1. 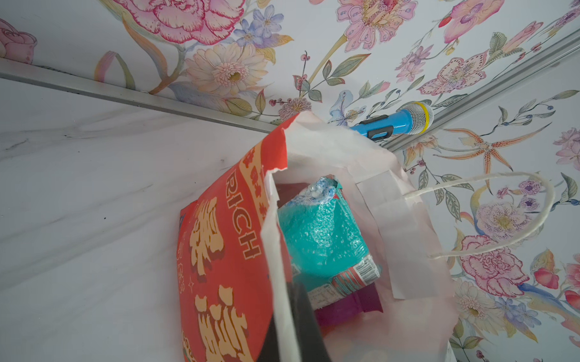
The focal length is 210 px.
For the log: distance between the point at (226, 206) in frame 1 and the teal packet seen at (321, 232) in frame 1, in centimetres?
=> 7.7
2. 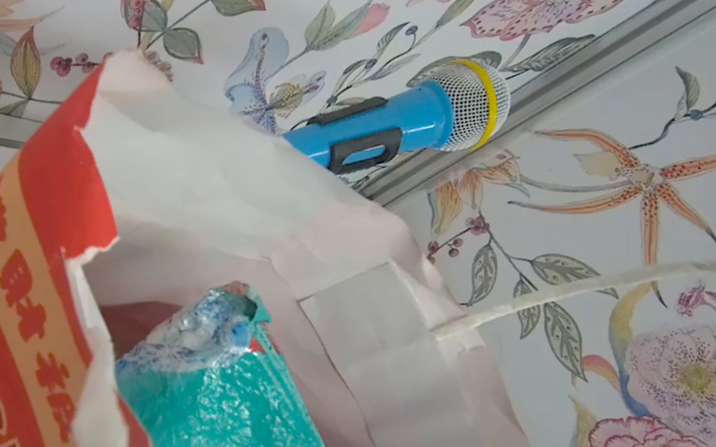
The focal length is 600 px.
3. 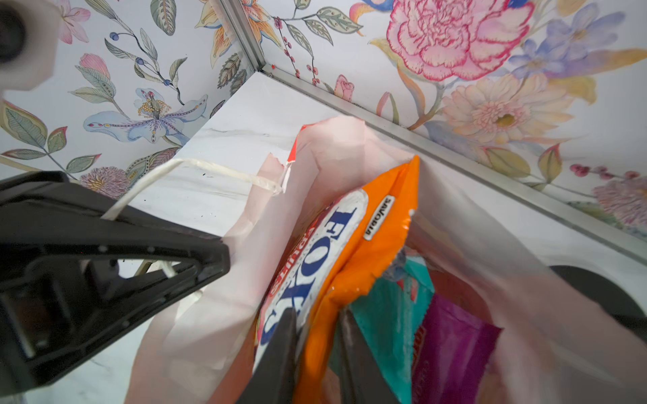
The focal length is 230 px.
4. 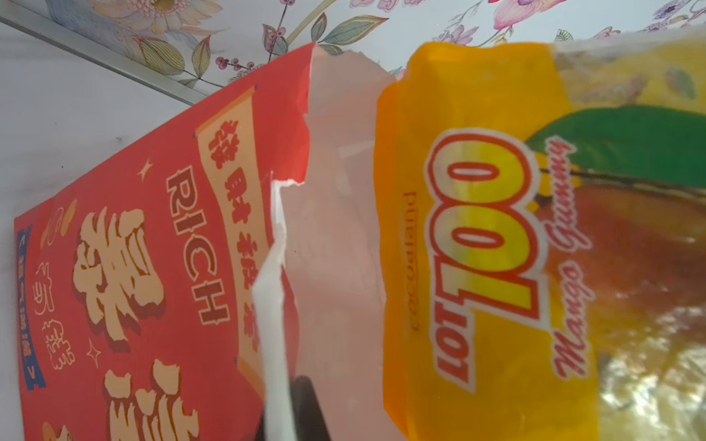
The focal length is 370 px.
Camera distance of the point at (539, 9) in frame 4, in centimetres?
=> 53.2
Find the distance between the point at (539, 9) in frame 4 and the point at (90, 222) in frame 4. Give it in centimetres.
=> 59.0
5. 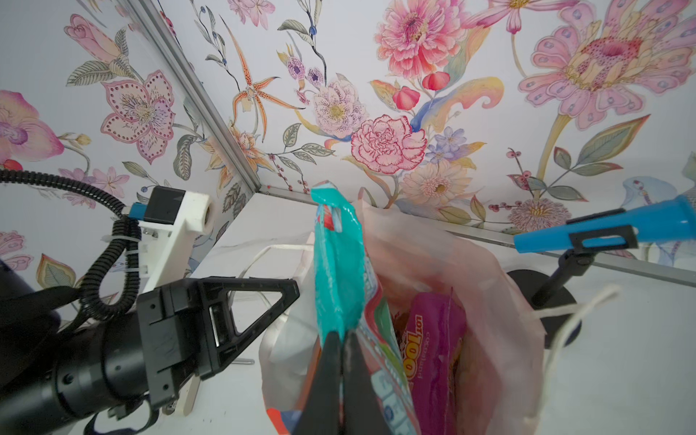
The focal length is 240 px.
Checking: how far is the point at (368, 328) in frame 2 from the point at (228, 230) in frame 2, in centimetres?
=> 8.0
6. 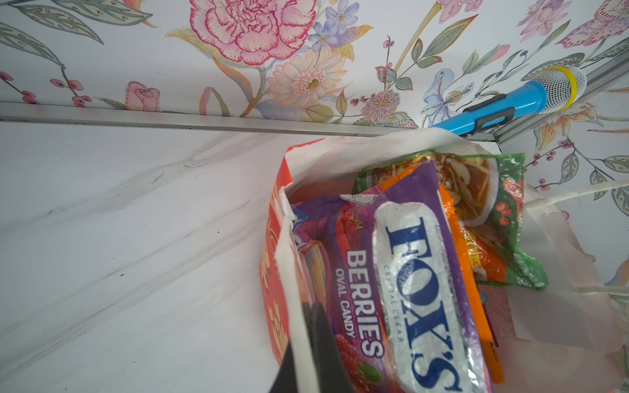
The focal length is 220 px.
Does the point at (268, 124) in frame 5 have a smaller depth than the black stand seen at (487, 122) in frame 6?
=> no
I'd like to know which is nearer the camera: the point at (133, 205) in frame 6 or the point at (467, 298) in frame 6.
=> point at (467, 298) in frame 6
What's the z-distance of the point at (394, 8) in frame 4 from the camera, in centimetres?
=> 46.9
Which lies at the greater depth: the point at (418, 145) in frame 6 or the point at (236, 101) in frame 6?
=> point at (236, 101) in frame 6
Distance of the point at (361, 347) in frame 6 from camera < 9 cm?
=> no
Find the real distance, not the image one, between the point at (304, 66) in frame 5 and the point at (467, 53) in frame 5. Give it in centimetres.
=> 26.6
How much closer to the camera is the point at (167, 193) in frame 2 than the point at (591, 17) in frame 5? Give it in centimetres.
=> 8.5
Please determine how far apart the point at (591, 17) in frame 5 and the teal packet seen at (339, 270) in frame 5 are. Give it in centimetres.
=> 38.5
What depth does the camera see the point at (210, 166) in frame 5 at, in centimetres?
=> 66.1
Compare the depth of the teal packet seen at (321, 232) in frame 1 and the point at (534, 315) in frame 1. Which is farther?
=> point at (534, 315) in frame 1
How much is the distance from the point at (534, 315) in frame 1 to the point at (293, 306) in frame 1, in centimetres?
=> 82.1
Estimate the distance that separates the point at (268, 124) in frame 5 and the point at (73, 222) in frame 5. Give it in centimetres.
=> 40.6
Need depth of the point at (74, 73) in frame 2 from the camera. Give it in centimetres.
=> 44.6
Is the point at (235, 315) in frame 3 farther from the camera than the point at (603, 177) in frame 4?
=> yes
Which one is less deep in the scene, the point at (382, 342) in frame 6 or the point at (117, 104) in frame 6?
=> point at (382, 342) in frame 6
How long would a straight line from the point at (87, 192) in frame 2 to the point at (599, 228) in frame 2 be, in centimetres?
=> 75.8
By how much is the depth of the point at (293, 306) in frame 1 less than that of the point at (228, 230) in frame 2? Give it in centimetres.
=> 13.5
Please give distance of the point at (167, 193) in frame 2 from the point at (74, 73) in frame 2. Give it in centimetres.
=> 33.2
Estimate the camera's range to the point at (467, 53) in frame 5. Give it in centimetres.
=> 33.2
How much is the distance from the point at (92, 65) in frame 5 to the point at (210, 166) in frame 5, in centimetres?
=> 28.0
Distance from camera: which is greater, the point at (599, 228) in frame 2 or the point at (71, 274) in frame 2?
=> point at (599, 228) in frame 2
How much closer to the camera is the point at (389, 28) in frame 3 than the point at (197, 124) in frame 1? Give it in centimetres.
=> 6.9
